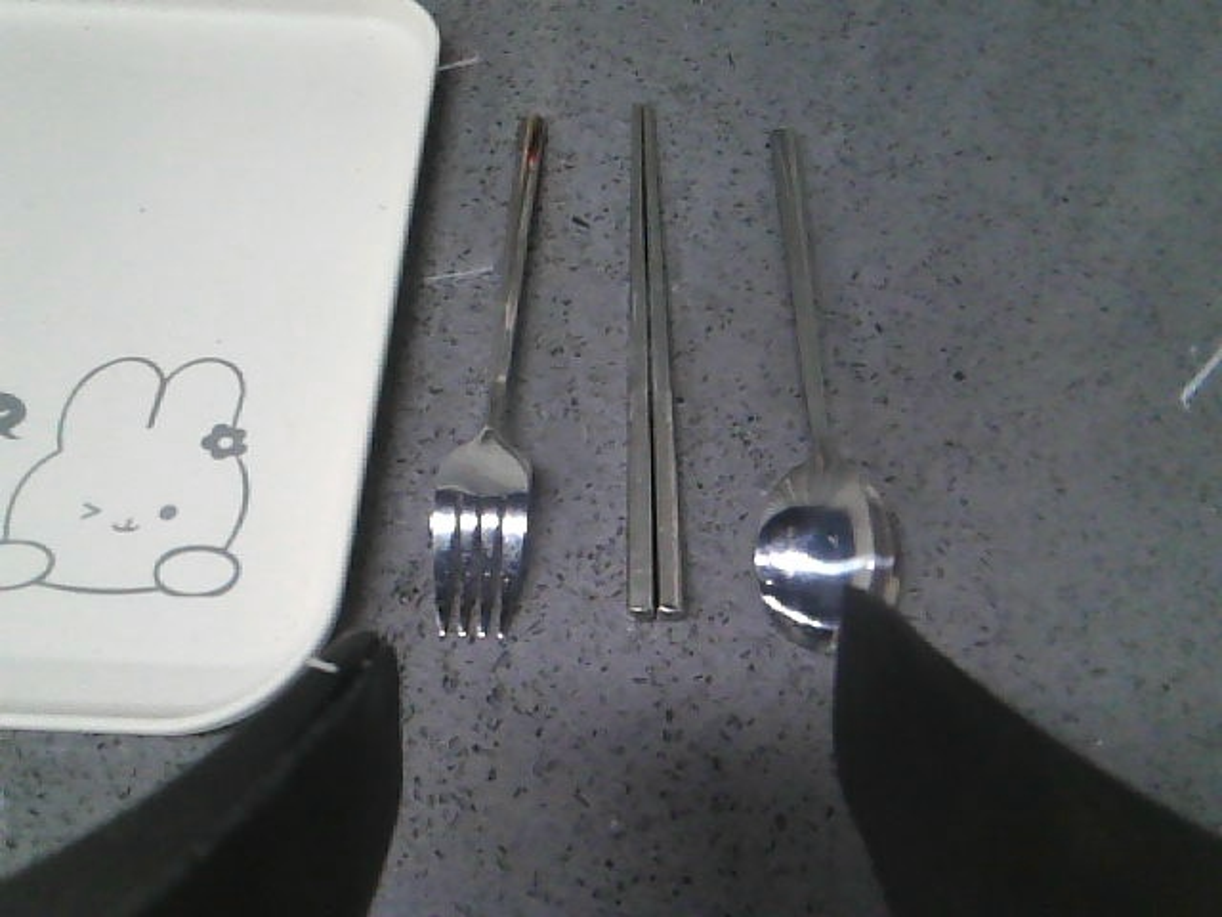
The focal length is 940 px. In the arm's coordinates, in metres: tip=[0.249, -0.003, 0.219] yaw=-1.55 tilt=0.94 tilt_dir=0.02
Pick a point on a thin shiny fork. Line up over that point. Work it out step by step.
Thin shiny fork: pixel (482, 491)
Spot straight below the gripper: (629, 853)
Offset right in the image ≈ -0.036 m
Offset up in the image ≈ 0.087 m
Image right, in the arm's axes = (cos(yaw), sin(yaw)) = (cos(-1.55), sin(-1.55)) = (0.021, -1.000)
Image up, in the arm's axes = (-sin(yaw), cos(yaw)) = (1.000, 0.021)
Move = offset right * image right + offset up * image up = -0.036 * (0.021, -1.000) + 0.087 * (1.000, 0.021) = (0.086, 0.038) m
Target = tip + move = (0.249, -0.003) + (0.086, 0.038) = (0.335, 0.035) m
Distance to move = sqrt(0.086^2 + 0.038^2) = 0.094 m
Lined up to begin with (within 0.02 m)? 0.094 >= 0.02, so no
